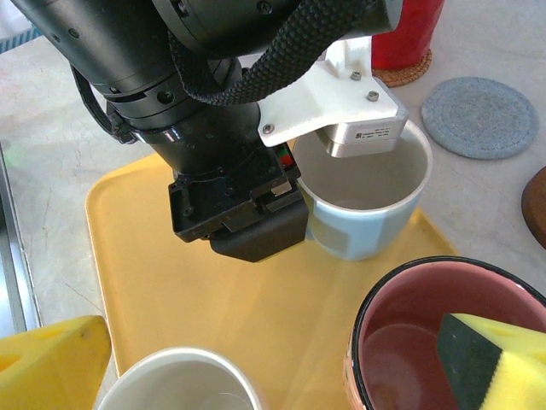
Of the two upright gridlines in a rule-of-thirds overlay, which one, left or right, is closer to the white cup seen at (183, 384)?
left
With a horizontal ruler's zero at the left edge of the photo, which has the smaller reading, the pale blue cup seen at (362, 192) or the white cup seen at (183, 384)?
the white cup
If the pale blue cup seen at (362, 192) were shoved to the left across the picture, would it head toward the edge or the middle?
the middle
